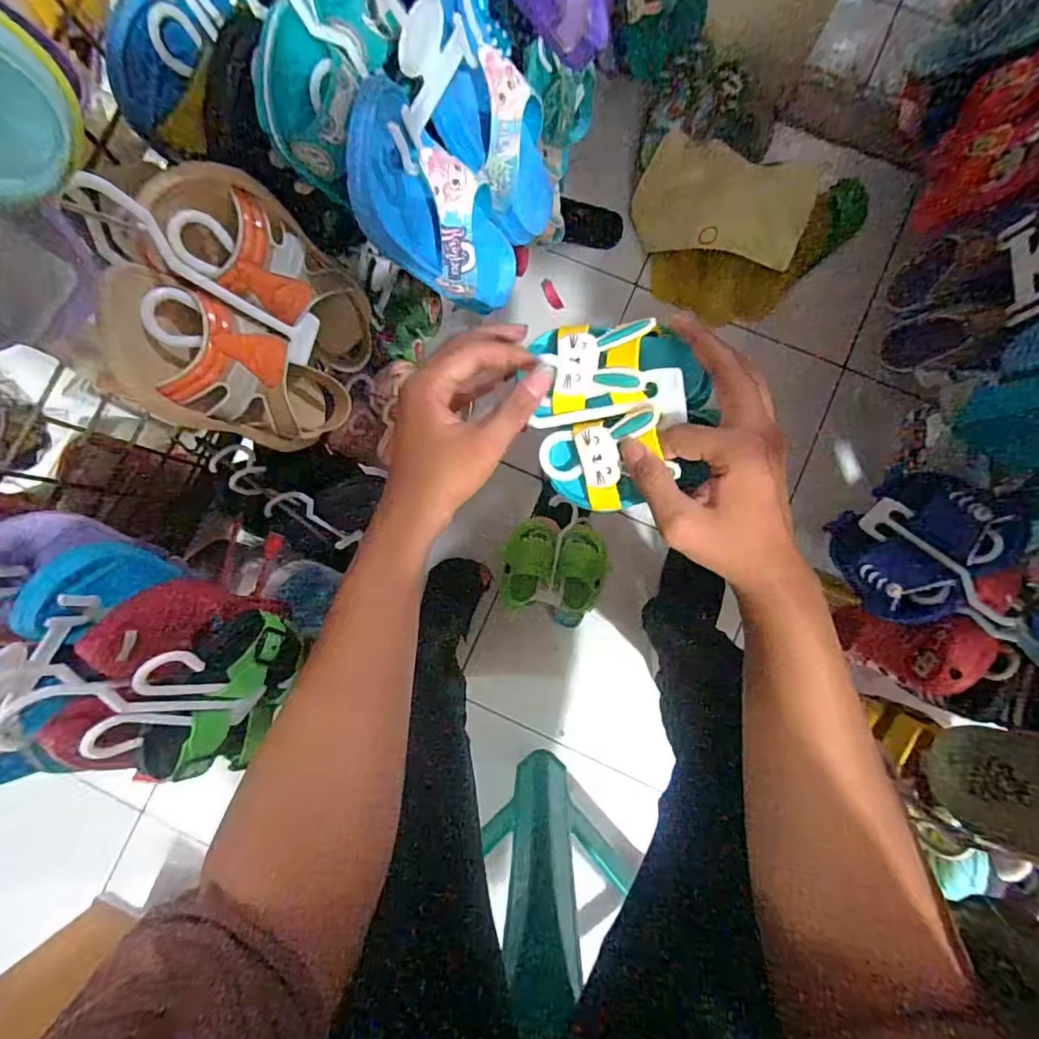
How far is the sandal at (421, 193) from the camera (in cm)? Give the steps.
Endpoints: (350, 110), (505, 304)
Real size ≈ 18.9 cm
Size in pixels = √((505 − 350)² + (304 − 110)²) = 248 px
Focal length ≈ 520 px
Depth = focal length × real size ÷ size in pixels = 520 × 18.9 ÷ 248 = 39.6 cm
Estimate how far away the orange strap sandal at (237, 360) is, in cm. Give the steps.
Endpoints: (99, 291), (343, 423)
Real size ≈ 21.2 cm
Size in pixels = √((343 − 99)² + (423 − 291)²) = 277 px
Depth = focal length × real size ÷ size in pixels = 520 × 21.2 ÷ 277 = 39.8 cm
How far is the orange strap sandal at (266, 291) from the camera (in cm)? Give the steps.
Endpoints: (161, 172), (364, 365)
Real size ≈ 21.1 cm
Size in pixels = √((364 − 161)² + (365 − 172)²) = 280 px
Depth = focal length × real size ÷ size in pixels = 520 × 21.1 ÷ 280 = 39.2 cm
